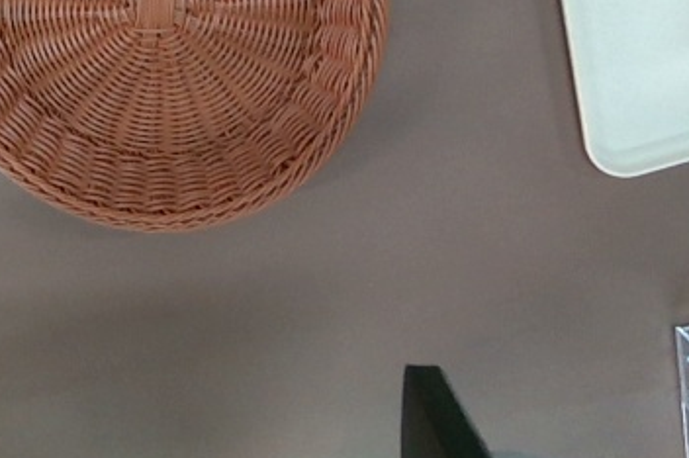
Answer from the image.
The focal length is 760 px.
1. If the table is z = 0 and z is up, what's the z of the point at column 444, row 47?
0 mm
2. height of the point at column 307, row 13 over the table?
15 mm
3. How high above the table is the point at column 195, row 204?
47 mm
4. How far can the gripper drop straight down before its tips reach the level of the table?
389 mm
